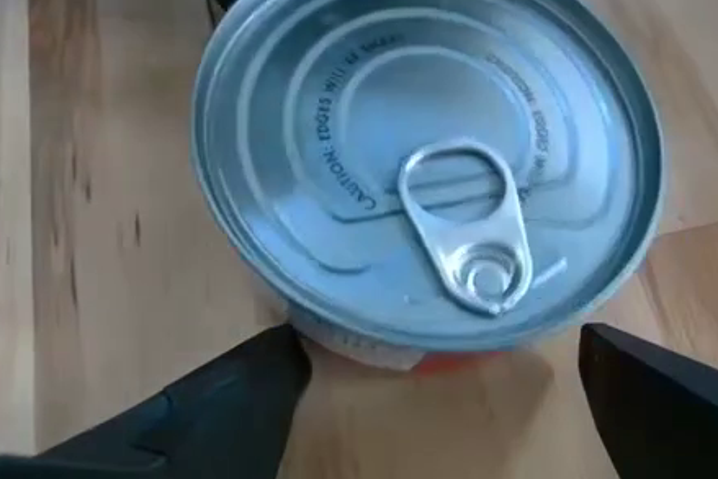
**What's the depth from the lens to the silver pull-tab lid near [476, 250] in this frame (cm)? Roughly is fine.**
~9 cm.

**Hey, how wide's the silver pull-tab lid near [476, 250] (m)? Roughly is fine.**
~0.02 m.

